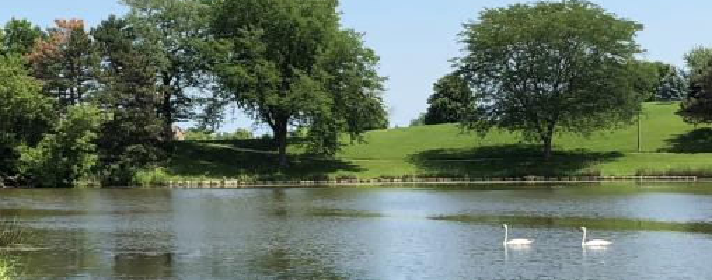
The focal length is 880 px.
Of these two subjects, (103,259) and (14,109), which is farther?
(14,109)

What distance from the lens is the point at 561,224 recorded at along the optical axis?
125 ft

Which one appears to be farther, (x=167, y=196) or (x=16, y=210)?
(x=167, y=196)

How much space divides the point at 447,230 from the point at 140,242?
1233 centimetres

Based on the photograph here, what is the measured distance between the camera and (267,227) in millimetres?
37633

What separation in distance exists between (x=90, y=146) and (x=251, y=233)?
41.7 metres

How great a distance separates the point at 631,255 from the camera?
91.7 feet

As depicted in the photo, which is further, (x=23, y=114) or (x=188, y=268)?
(x=23, y=114)

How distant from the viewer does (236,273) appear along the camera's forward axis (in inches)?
959

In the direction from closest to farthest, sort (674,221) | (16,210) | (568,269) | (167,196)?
(568,269), (674,221), (16,210), (167,196)

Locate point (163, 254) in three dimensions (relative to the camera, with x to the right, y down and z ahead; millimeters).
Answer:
(-6251, 3710, 28751)

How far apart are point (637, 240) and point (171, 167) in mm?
54577

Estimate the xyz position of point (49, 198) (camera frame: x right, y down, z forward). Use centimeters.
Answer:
(-1991, 379, 5787)

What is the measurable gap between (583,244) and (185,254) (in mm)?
13194

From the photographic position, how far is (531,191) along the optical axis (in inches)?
2506

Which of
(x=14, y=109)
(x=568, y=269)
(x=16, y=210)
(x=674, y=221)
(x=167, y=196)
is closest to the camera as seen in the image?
(x=568, y=269)

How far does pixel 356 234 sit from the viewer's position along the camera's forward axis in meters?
34.6

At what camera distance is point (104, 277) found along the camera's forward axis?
23.4 metres

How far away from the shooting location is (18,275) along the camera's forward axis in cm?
2317

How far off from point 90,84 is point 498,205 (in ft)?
144

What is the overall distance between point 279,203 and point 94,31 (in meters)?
36.7

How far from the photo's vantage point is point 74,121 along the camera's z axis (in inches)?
2856

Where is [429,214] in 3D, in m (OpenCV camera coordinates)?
(3.69, 3.76, 44.14)
